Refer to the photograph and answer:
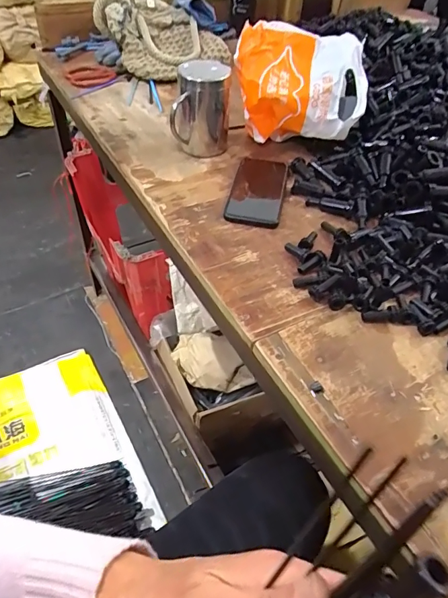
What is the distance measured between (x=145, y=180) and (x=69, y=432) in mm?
756

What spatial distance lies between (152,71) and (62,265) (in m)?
0.927

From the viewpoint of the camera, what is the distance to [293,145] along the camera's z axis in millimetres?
717

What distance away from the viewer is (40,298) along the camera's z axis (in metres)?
1.382

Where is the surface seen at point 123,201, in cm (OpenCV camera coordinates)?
(-26.5, -25.8, 113.8)

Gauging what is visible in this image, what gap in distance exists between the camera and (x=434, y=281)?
1.620ft

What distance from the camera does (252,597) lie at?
184 mm

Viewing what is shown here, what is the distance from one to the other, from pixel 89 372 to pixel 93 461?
0.251 meters

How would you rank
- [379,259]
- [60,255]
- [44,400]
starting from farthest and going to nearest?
[60,255] > [44,400] > [379,259]

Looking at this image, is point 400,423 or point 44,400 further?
point 44,400

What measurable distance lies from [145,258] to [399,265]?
513mm

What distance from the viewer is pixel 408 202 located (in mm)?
567

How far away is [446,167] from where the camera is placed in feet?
1.909

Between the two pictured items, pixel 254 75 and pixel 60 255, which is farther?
pixel 60 255

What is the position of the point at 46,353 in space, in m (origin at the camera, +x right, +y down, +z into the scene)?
(-0.515, 0.159, 1.251)

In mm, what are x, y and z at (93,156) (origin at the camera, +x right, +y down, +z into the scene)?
(-319, -348, 1057)

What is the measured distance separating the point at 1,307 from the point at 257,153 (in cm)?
104.9

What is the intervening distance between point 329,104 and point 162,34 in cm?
48.4

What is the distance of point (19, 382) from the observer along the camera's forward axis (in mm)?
1187

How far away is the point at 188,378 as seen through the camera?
3.233ft

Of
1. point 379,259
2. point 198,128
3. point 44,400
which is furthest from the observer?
point 44,400

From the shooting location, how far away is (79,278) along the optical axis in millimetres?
1482

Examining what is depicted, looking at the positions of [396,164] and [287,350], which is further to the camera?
[396,164]
